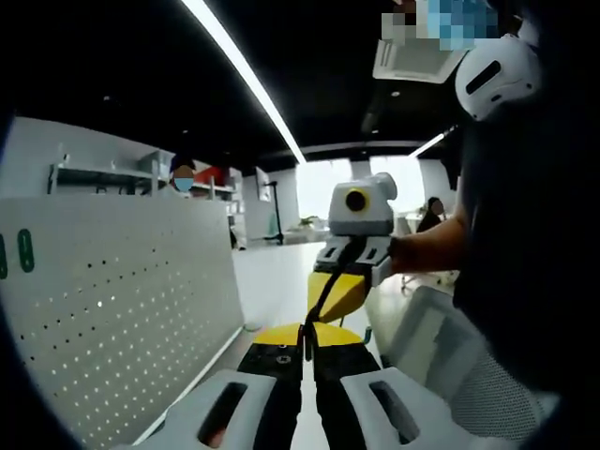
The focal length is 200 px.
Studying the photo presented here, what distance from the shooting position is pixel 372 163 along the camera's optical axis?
5021 millimetres

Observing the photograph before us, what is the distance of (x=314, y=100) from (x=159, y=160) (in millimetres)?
2582

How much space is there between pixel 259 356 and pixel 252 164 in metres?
5.472

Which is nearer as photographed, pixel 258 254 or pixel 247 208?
pixel 258 254

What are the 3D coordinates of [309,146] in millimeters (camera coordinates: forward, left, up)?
(4768, -160, 2127)

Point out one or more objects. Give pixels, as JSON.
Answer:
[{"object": "pegboard", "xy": [122, 319]}]

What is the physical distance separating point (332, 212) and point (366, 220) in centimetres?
4.2

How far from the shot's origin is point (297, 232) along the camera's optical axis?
11.923 feet

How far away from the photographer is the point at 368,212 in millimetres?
210

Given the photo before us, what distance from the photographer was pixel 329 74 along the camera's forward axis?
209.1 cm

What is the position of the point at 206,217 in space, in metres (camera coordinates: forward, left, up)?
(0.423, 0.224, 0.028)

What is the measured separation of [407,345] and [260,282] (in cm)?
77.9

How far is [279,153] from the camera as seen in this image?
475.7 centimetres

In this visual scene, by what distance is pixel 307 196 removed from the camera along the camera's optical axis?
525.9 cm

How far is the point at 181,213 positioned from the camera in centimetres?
33.8

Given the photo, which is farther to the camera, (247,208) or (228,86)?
(247,208)

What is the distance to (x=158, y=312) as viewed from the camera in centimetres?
24.7

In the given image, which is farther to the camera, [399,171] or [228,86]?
[399,171]
